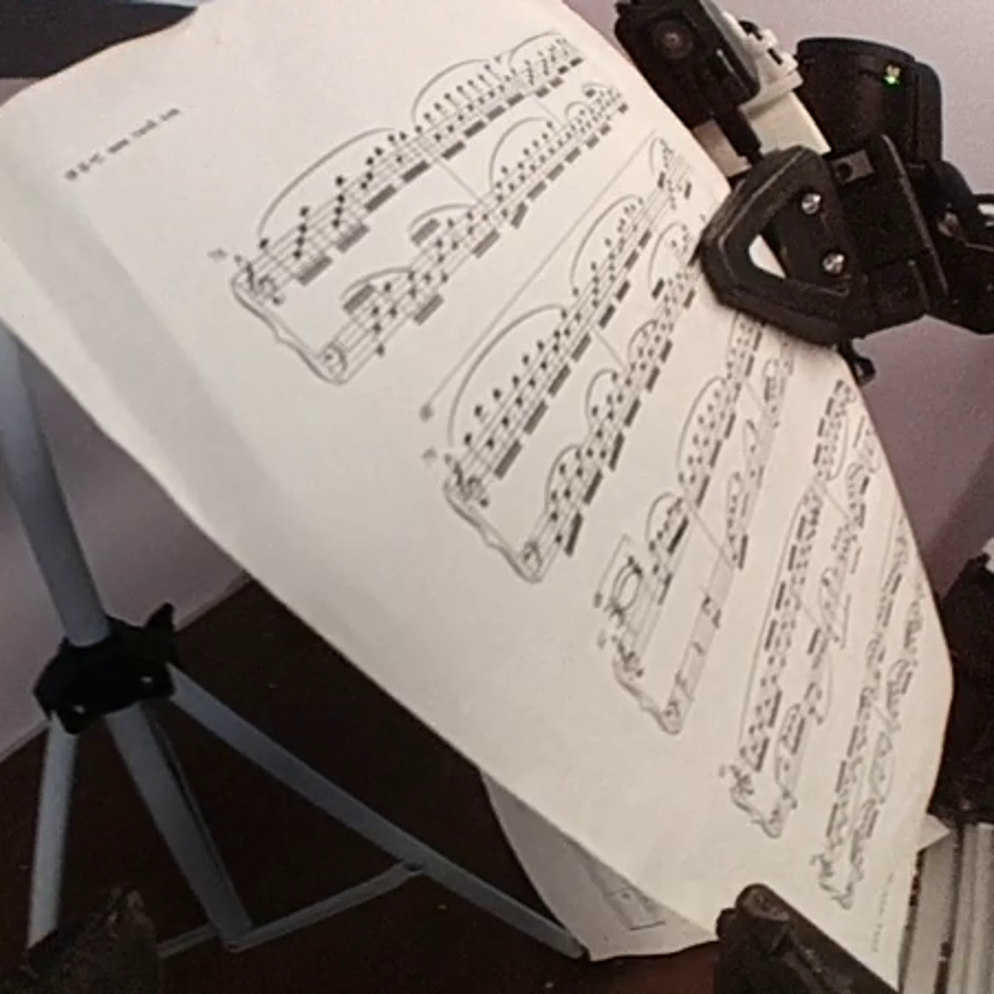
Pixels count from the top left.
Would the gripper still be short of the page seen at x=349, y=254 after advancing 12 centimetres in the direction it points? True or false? False.
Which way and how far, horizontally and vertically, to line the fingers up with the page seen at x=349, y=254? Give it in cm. Left by 1.7 centimetres, then up by 8.3 centimetres.
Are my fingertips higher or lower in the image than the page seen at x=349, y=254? Lower.
